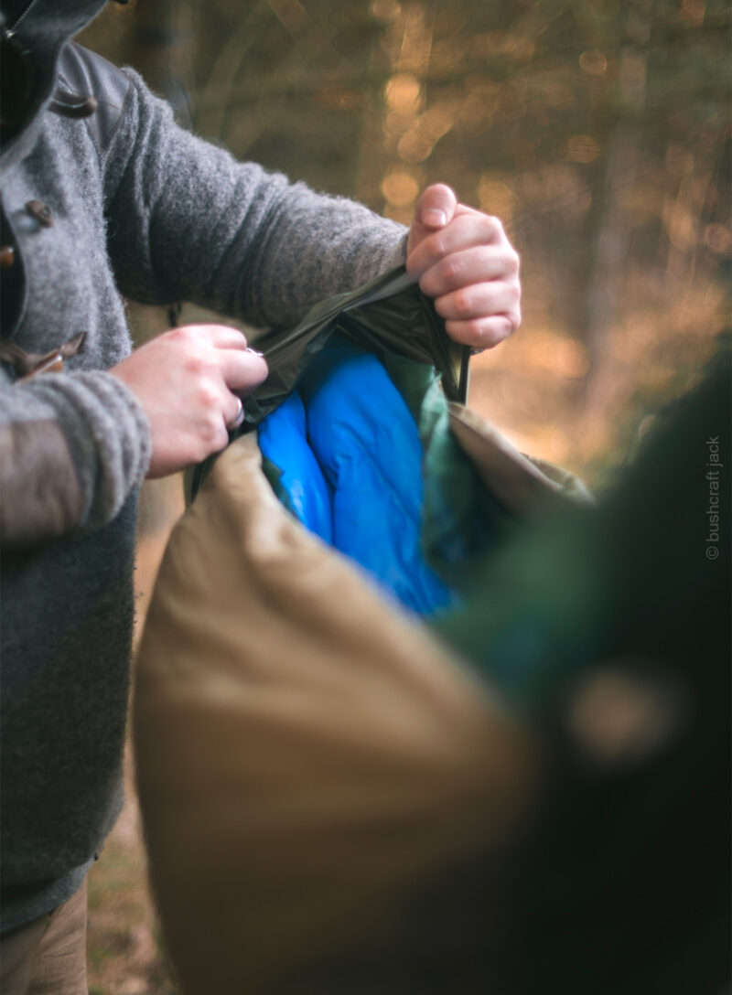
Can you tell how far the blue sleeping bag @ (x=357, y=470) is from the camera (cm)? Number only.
75.9
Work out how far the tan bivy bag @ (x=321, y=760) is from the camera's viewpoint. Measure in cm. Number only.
46.9
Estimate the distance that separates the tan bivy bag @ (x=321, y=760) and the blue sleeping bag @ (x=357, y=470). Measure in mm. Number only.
337
